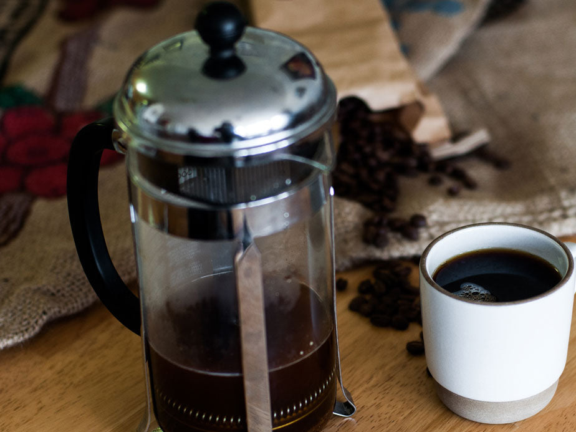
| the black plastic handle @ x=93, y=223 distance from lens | 642 millimeters |
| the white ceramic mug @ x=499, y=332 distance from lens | 636 millimeters |
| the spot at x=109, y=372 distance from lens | 732 millimeters |
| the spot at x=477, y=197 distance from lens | 913 millimeters |
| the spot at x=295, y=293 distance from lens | 646 millimeters |
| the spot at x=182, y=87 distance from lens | 559 millimeters |
